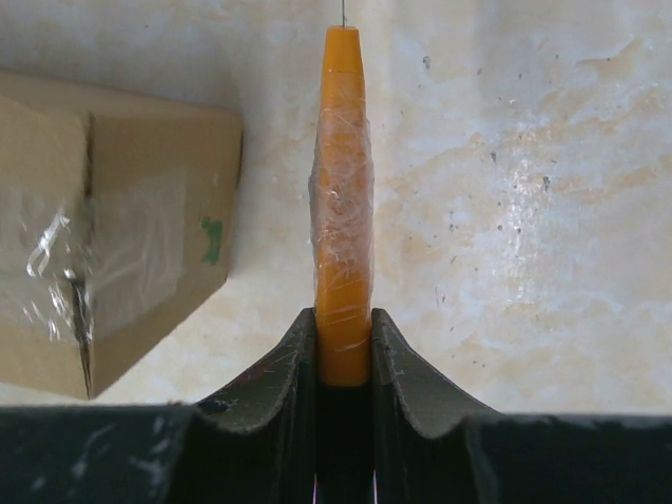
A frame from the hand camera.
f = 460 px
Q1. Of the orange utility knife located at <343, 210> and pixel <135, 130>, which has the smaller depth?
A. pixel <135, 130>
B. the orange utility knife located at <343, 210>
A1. B

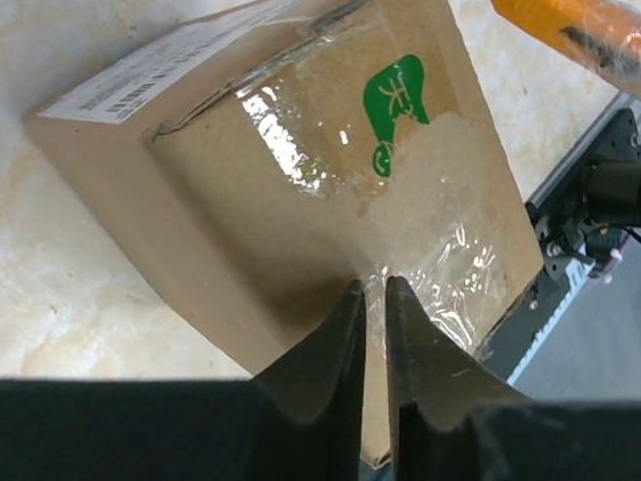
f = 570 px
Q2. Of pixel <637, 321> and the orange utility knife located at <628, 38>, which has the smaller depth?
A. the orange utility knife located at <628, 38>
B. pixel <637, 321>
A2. A

